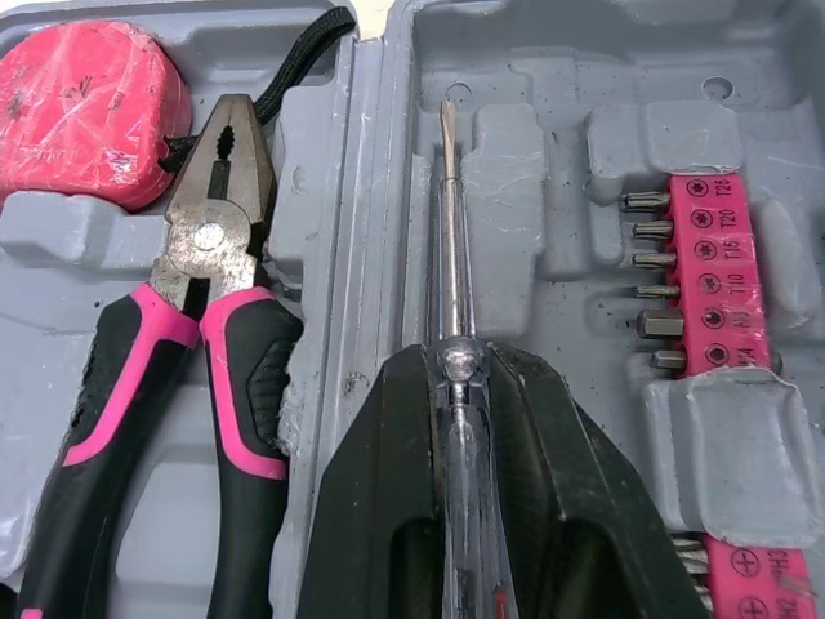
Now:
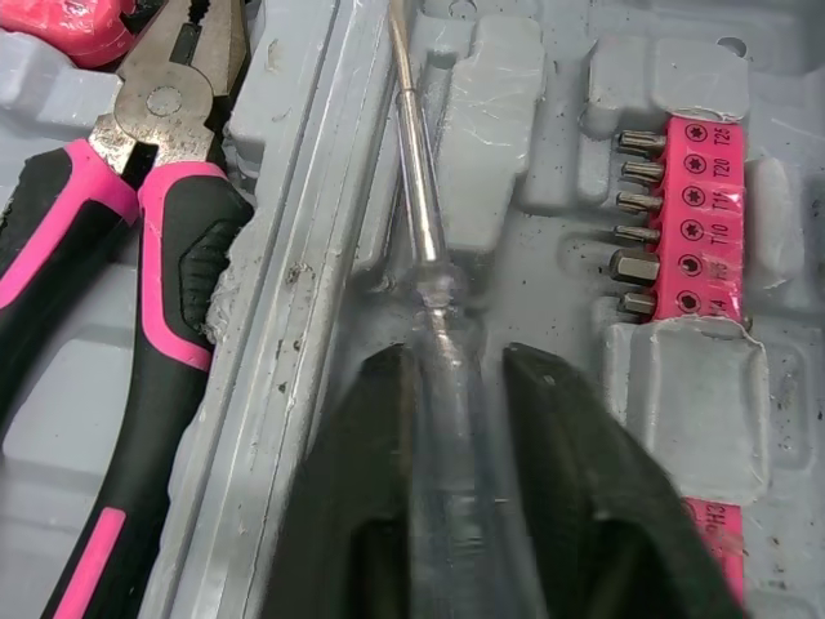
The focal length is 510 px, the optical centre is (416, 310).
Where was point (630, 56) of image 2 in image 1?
[623, 123]
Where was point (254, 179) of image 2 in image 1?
[297, 292]
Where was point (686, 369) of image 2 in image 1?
[725, 420]
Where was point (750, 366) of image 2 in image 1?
[788, 408]
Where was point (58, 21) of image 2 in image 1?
[107, 178]
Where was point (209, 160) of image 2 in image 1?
[256, 284]
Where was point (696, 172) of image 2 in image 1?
[704, 226]
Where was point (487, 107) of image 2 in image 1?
[499, 195]
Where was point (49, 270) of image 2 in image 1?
[135, 408]
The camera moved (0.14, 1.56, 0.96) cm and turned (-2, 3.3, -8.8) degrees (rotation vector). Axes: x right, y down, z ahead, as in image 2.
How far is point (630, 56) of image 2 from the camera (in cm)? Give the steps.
In image 1: (623, 123)
Lens distortion: small
Without the rotation = (623, 123) rotated by (2, -3.3, 8.8) degrees = (619, 139)
Shift in y = 139 − 56 = 83 px
Pixels from centre = 139 − 310 = -171 px
Depth = (focal length × move down − pixels from centre × move ahead) ÷ shift = (510 × 1.56 − (-171) × 0.96) ÷ 83 = (795.6 − (-164.16)) ÷ 83 = 959.76 ÷ 83 = 11.6 cm
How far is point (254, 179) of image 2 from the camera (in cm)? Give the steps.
In image 1: (297, 292)
Lens distortion: small
Without the rotation = (297, 292) rotated by (2, -3.3, 8.8) degrees = (271, 253)
Shift in y = 253 − 179 = 74 px
Pixels from centre = 253 − 310 = -57 px
Depth = (focal length × move down − pixels from centre × move ahead) ÷ shift = (510 × 1.56 − (-57) × 0.96) ÷ 74 = (795.6 − (-54.72)) ÷ 74 = 850.32 ÷ 74 = 11.5 cm
